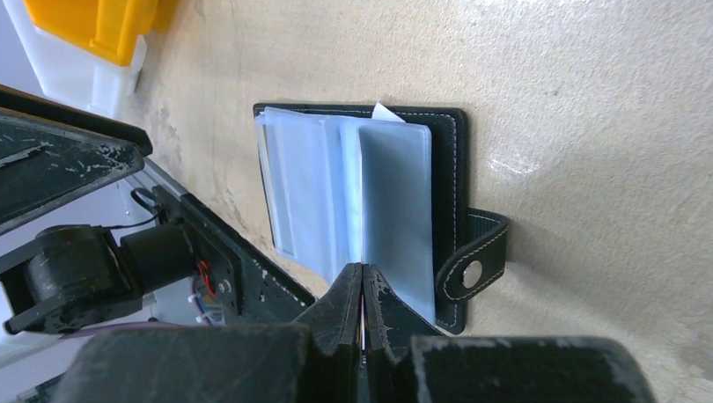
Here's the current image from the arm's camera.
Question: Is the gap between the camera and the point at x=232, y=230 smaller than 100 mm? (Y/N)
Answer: N

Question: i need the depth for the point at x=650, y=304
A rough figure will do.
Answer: Somewhere near 12 cm.

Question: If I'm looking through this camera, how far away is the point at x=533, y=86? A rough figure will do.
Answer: Somewhere near 12 cm.

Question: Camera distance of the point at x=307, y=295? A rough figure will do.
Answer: Close to 29 cm.

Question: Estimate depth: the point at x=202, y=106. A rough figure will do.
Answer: Its depth is about 32 cm.

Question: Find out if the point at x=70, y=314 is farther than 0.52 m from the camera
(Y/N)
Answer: N

